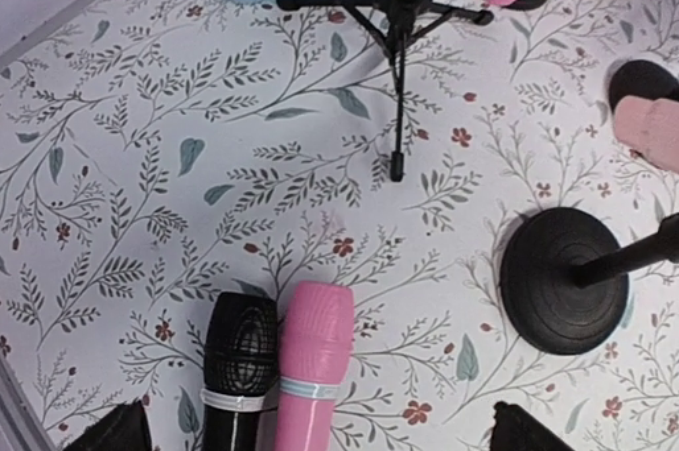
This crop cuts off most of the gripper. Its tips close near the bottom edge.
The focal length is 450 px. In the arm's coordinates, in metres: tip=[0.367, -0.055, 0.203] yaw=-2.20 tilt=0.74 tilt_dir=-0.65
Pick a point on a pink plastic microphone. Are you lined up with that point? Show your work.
Pink plastic microphone: pixel (317, 334)
Where the gripper would land if lowered straight down: (311, 376)
Offset right in the picture: about 0.004 m
Offset up in the picture: about 0.025 m
Picture right, in the arm's axes = (cos(yaw), sin(yaw)) = (cos(-2.20), sin(-2.20)) = (-0.589, -0.808)
Picture up, in the arm's axes = (-sin(yaw), cos(yaw)) = (0.808, -0.589)
Move = offset right * picture right + offset up * picture up = 0.004 * (-0.589, -0.808) + 0.025 * (0.808, -0.589) = (0.018, -0.018) m
Goal = tip + move = (0.367, -0.055) + (0.018, -0.018) = (0.385, -0.073) m
Distance to move = sqrt(0.018^2 + (-0.018)^2) = 0.025 m
Lined up (within 0.02 m)? 0.025 >= 0.02, so no
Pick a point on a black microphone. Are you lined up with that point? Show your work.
Black microphone: pixel (242, 340)
Where the gripper would land if lowered straight down: (311, 376)
Offset right in the picture: about -0.039 m
Offset up in the picture: about 0.021 m
Picture right, in the arm's axes = (cos(yaw), sin(yaw)) = (cos(-2.20), sin(-2.20)) = (-0.589, -0.808)
Picture up, in the arm's axes = (-sin(yaw), cos(yaw)) = (0.808, -0.589)
Move = offset right * picture right + offset up * picture up = -0.039 * (-0.589, -0.808) + 0.021 * (0.808, -0.589) = (0.040, 0.019) m
Goal = tip + move = (0.367, -0.055) + (0.040, 0.019) = (0.407, -0.036) m
Distance to move = sqrt(0.040^2 + 0.019^2) = 0.044 m
Lined up (within 0.02 m)? 0.044 >= 0.02, so no
